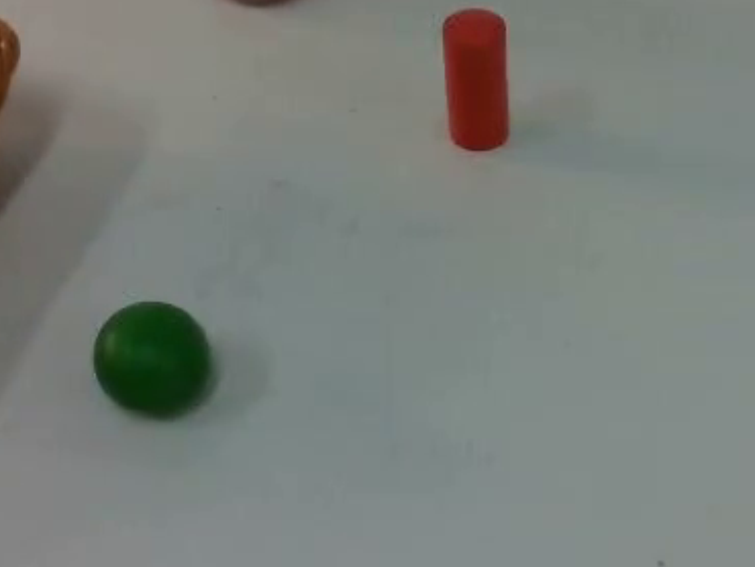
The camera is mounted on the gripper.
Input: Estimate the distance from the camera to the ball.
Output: Close to 47.5 cm.
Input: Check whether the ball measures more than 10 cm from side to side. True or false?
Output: false
